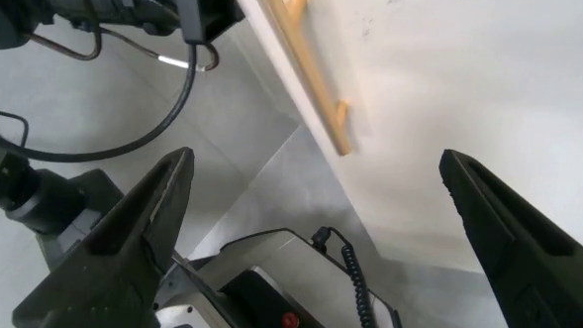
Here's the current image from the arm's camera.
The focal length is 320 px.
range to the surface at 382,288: 0.734 m
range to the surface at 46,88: 0.606 m
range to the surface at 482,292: 0.660 m
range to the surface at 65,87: 0.625 m
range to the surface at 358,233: 0.831 m
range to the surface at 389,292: 0.722 m
